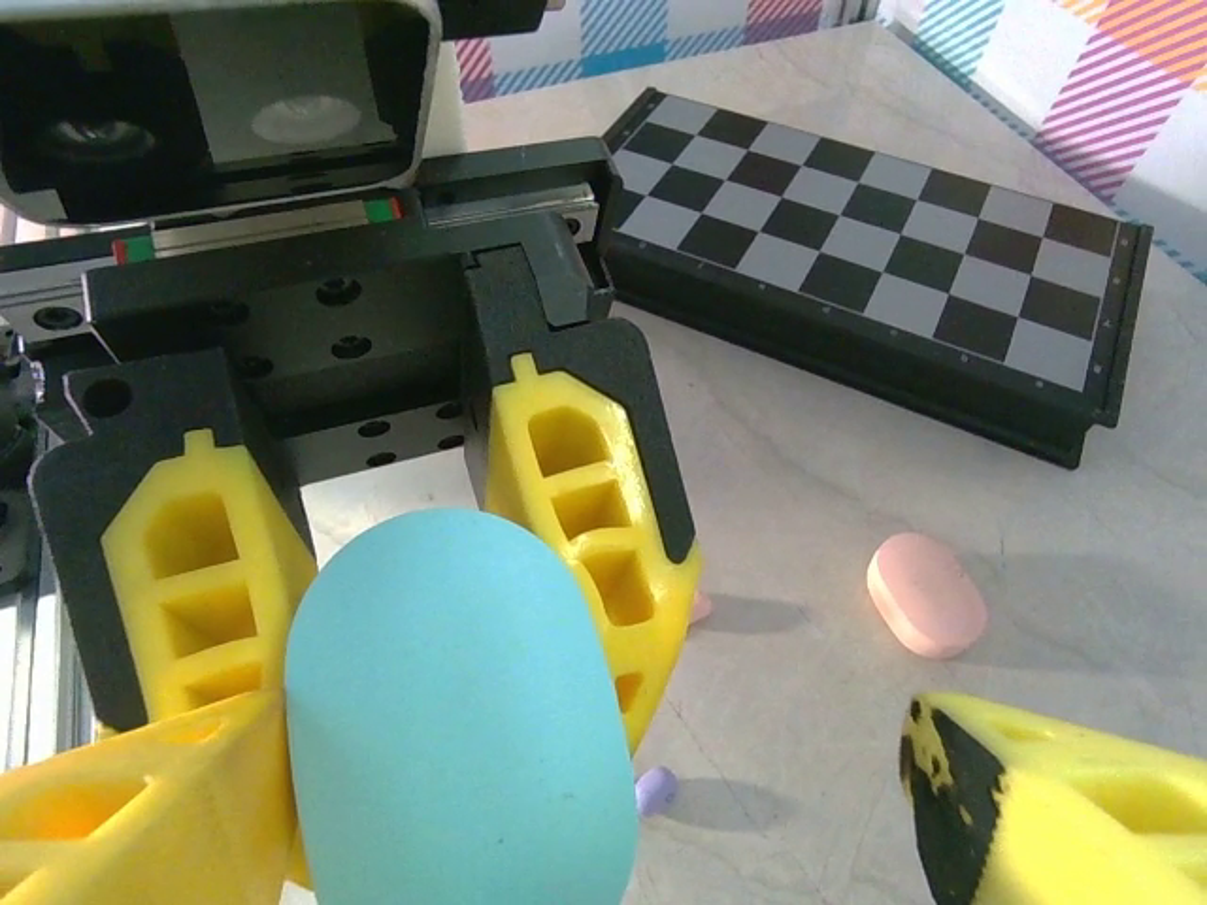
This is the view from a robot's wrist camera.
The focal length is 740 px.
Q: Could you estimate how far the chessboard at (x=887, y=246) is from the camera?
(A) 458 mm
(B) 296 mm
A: (A)
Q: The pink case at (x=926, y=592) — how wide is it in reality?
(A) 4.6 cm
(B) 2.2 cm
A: (A)
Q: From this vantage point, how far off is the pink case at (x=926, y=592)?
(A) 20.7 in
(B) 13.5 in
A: (B)
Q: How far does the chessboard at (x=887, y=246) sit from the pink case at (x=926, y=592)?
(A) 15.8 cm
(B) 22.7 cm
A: (B)
